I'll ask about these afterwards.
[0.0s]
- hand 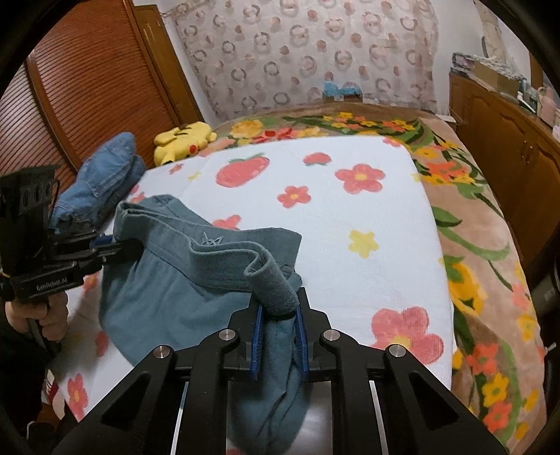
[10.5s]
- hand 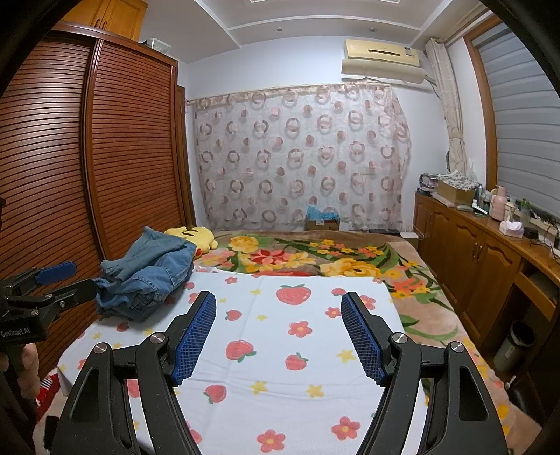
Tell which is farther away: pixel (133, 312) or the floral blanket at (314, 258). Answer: the floral blanket at (314, 258)
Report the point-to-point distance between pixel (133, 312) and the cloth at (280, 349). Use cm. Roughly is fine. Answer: 29 cm
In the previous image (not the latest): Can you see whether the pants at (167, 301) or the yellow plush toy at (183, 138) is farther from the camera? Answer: the yellow plush toy
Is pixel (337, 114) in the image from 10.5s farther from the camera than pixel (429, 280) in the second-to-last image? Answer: yes
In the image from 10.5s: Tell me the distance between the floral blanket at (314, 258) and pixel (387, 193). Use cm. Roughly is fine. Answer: 131 cm
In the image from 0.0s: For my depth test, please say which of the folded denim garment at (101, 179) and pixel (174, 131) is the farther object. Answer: pixel (174, 131)
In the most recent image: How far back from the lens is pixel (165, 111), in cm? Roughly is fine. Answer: 100 cm
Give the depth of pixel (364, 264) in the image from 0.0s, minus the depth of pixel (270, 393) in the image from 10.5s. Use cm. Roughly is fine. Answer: -8 cm
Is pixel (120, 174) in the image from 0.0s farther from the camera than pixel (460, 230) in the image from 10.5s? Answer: no
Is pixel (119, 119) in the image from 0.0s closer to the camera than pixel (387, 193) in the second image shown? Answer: yes
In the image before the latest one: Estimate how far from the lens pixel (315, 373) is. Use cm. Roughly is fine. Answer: 7 cm
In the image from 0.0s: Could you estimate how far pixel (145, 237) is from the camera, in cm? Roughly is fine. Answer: 17 cm
